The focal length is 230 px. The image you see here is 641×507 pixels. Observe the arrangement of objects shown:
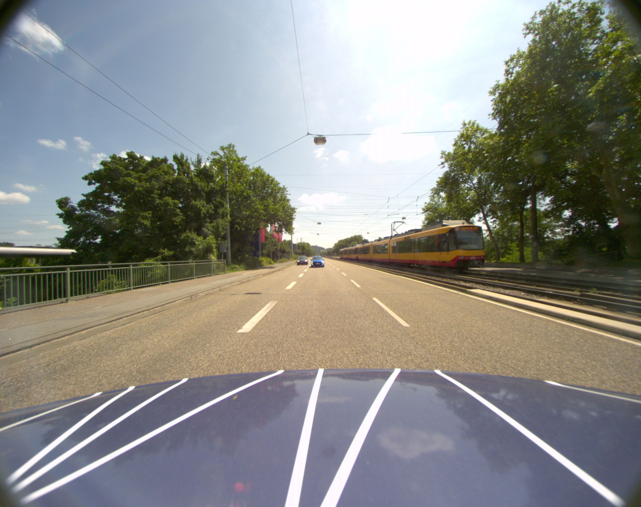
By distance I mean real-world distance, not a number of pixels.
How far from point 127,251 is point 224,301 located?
13098mm

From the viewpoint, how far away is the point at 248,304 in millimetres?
7832

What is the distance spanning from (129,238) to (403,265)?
2665 cm

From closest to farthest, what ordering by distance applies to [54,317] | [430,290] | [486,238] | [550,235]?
[54,317] → [430,290] → [486,238] → [550,235]

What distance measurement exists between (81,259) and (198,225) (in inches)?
376

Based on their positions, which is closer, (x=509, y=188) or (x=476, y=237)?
(x=476, y=237)

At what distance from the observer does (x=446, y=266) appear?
51.5 feet

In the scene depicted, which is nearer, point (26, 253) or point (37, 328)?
point (37, 328)

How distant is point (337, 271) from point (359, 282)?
8.84m

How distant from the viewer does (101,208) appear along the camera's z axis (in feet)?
63.7

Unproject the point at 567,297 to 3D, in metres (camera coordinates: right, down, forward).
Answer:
(8.39, 1.50, 7.63)

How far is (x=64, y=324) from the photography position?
5500mm

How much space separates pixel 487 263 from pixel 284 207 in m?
23.2

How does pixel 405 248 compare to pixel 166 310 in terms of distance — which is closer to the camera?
pixel 166 310

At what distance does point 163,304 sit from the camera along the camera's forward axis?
7.52m

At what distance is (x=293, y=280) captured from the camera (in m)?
15.6

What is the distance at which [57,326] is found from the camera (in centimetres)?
536

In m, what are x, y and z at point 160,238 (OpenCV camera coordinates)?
(-14.20, -1.29, 20.24)

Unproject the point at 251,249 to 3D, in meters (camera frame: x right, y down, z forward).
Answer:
(-9.37, -0.59, 30.94)

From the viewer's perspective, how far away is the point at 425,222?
1587 inches

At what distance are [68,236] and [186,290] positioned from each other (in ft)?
55.6

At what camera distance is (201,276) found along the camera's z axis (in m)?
15.6

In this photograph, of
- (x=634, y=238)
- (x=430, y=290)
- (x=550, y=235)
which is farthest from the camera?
(x=550, y=235)
